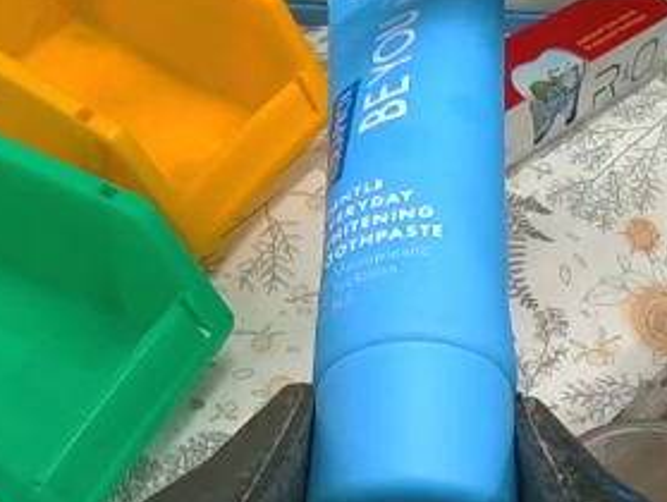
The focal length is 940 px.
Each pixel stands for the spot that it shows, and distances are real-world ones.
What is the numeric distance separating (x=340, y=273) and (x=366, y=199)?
0.013 metres

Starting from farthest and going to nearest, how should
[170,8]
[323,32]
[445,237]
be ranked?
1. [323,32]
2. [170,8]
3. [445,237]

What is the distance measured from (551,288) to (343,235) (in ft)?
1.095

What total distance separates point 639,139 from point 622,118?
18 mm

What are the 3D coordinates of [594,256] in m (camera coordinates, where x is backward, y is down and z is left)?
(-0.476, 0.003, -0.135)

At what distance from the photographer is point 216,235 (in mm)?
432

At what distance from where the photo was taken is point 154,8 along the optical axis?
1.648 feet

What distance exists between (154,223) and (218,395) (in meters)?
0.085

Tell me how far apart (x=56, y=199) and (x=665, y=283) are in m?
0.295

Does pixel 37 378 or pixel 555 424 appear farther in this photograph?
pixel 37 378

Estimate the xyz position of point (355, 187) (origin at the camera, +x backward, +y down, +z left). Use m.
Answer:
(-0.150, -0.010, -0.004)

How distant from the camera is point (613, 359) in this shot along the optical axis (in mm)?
438

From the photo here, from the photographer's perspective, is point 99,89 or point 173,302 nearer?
point 173,302

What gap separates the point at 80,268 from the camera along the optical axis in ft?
1.349

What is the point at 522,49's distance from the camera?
498 mm

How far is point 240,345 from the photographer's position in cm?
42.8

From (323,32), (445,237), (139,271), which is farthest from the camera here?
(323,32)

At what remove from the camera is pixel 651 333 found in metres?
0.449

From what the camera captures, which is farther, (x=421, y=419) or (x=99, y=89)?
(x=99, y=89)

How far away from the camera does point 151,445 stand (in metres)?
0.394

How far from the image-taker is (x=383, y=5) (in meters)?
0.184

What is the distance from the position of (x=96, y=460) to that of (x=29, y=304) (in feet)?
0.351

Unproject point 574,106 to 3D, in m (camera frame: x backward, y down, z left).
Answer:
(-0.511, -0.080, -0.133)
